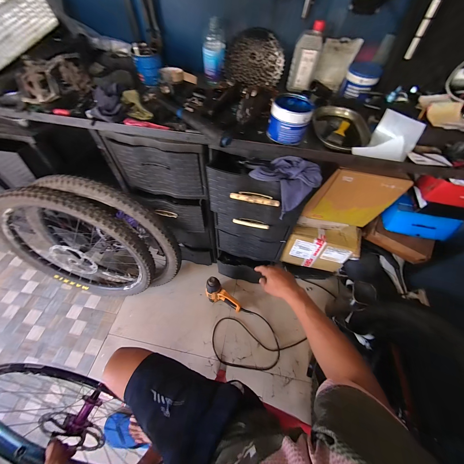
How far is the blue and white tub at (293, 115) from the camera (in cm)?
53.5
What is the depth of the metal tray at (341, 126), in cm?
58.7
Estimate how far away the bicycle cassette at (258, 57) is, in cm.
67.8
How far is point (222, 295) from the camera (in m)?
1.01
